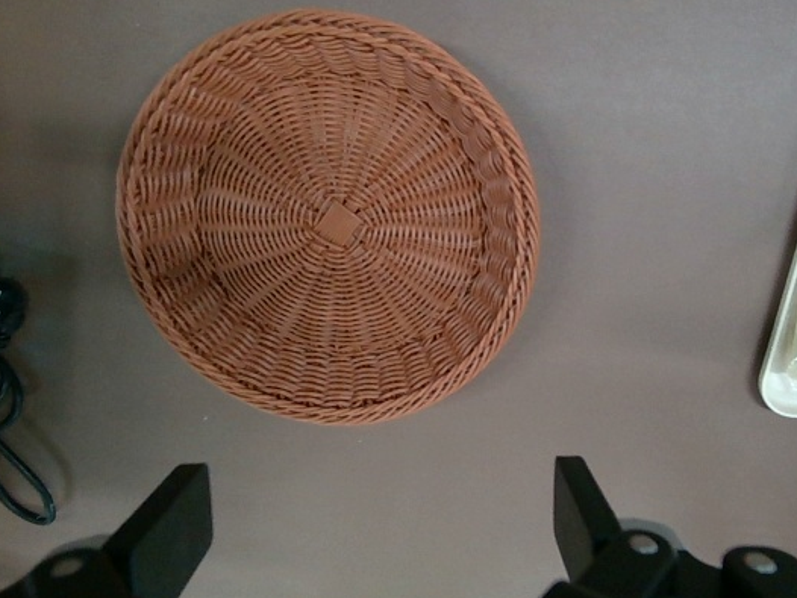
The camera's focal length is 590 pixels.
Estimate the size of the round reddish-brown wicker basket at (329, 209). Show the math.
Real size ≈ 28.8 cm
Opposite edges: (178, 66), (481, 369)
Size in pixels = √((481 − 178)² + (369 − 66)²) = 429 px
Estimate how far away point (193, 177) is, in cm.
43.1
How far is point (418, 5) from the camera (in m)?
0.418
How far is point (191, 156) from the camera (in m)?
0.422
